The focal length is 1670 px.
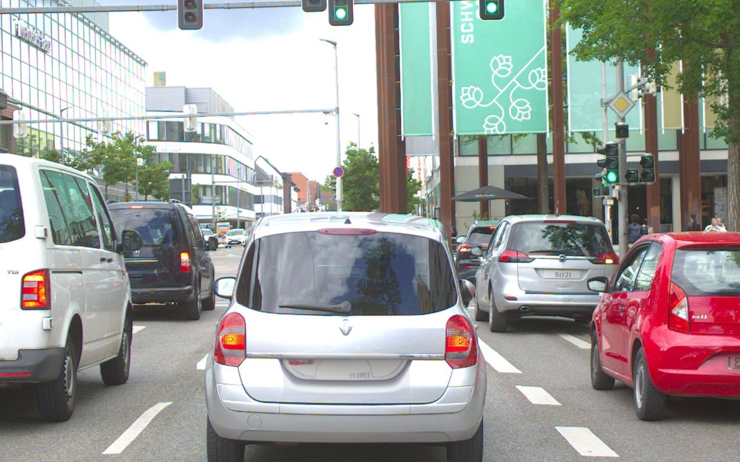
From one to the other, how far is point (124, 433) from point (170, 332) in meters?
11.1

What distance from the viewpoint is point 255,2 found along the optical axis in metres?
34.2

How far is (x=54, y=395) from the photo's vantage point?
12.0m

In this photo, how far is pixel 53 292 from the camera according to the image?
11630 millimetres

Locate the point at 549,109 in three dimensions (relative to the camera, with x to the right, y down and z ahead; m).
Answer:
(6.88, -4.65, 64.29)

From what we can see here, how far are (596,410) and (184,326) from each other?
36.4 ft

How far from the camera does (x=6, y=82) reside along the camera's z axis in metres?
73.7

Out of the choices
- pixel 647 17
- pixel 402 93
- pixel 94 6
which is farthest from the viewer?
pixel 402 93

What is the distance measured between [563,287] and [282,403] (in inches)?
541

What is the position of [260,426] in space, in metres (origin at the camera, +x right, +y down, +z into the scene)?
(-0.61, 1.08, 9.33)

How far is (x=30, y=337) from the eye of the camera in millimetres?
11573

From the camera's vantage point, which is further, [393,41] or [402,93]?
[393,41]

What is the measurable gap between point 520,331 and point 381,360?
46.2 feet

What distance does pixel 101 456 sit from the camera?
1069 centimetres

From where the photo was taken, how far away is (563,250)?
22.8 metres

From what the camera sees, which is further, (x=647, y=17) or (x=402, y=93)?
(x=402, y=93)

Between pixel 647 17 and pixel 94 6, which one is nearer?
pixel 647 17

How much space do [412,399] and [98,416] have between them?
172 inches

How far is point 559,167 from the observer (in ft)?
231

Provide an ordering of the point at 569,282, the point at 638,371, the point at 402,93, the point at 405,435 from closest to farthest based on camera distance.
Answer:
the point at 405,435
the point at 638,371
the point at 569,282
the point at 402,93

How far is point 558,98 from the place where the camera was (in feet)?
211

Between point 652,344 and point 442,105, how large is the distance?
51.7 meters

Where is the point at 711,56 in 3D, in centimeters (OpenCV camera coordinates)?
(566, -288, 2776)
